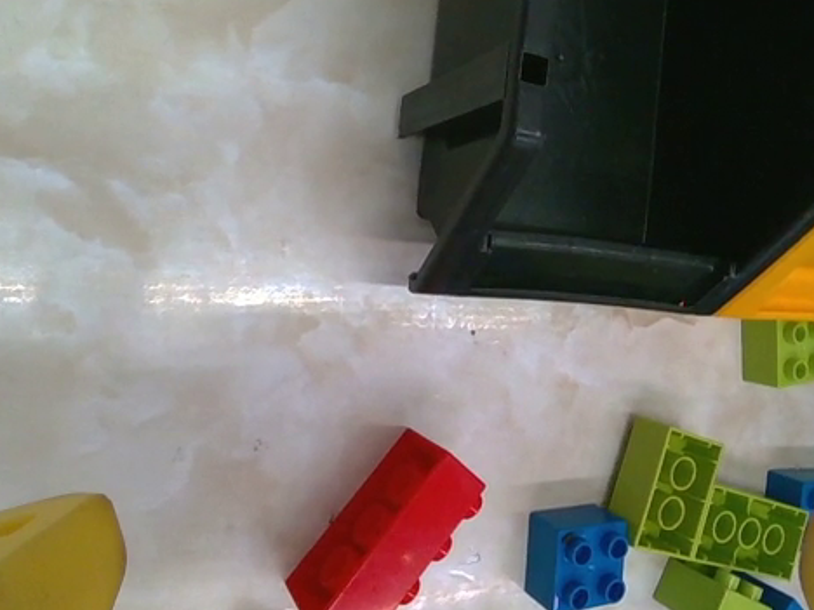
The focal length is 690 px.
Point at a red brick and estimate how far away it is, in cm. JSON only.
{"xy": [385, 541], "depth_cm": 20.3}
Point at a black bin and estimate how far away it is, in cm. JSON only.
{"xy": [642, 72], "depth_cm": 27.0}
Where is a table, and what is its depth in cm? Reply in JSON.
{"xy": [120, 124], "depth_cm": 19.2}
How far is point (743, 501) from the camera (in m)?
0.29
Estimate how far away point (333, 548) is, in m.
0.21
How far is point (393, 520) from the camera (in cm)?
20.5
